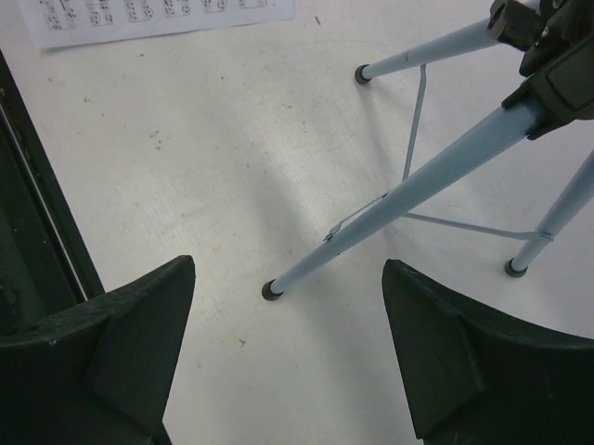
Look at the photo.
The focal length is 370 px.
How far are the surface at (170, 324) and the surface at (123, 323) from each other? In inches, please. 1.3 inches
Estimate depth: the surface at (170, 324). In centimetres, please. 11.9 centimetres
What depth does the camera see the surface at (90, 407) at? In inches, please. 2.9 inches
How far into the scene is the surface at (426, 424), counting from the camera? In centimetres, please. 10.0 centimetres
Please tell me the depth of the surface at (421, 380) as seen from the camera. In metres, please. 0.104 metres
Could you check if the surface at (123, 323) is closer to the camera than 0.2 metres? yep
